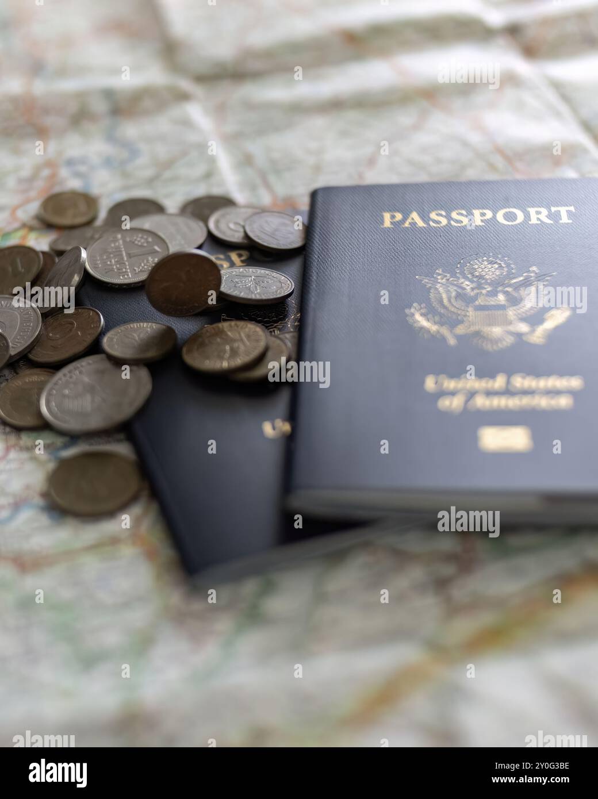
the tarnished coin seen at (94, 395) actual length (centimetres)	3.2
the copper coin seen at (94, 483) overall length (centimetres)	2.6
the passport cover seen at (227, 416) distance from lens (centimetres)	30.3
